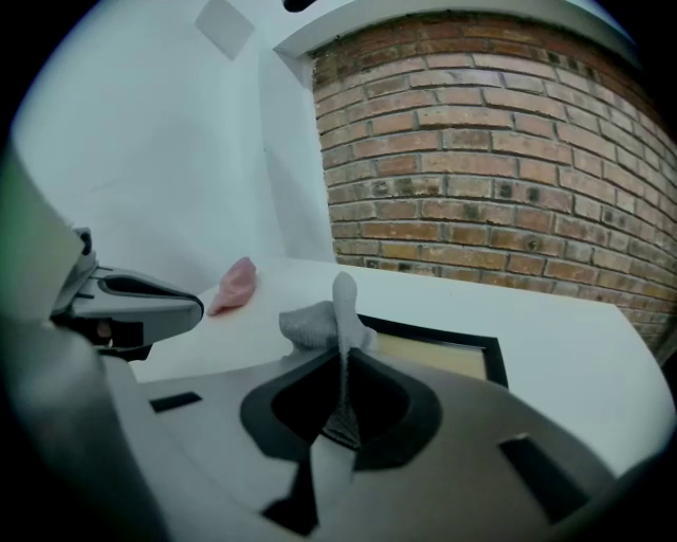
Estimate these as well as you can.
3D dist the point at column 430, row 256 to the point at column 224, row 281	49.5 cm
range the point at column 359, row 127 to the point at column 364, row 129	1.8 cm
the point at column 266, row 329 to the point at column 202, row 255 straight line	32.0 cm
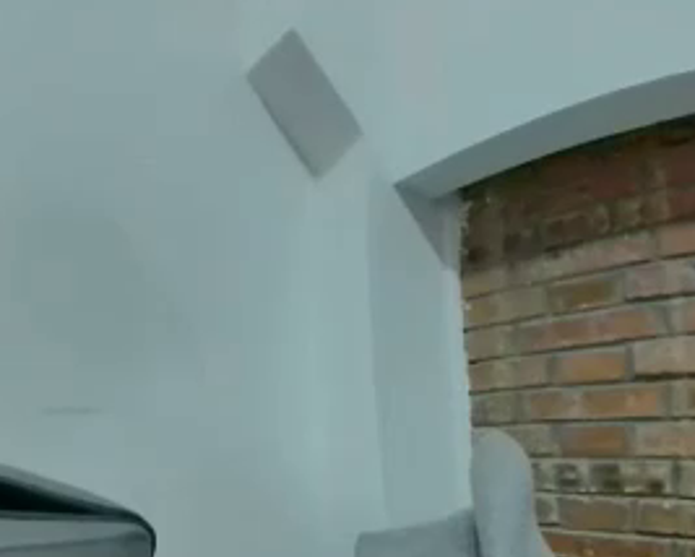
3D dist the point at column 245, row 316 to the point at column 193, row 519	30.6 cm
range the point at column 295, row 95 to the point at column 167, row 446	58.5 cm
the point at column 540, row 167 to the point at column 318, row 266 straight line	41.7 cm
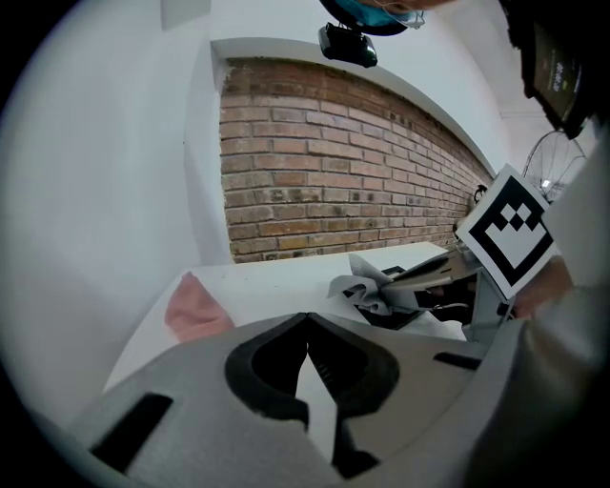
3D dist the point at column 376, row 184 to the point at column 332, row 179	22.6 cm
range the point at column 204, row 306 to the point at column 338, row 274	23.9 cm
the point at column 339, row 240 to the point at column 348, row 236 straight line	4.4 cm
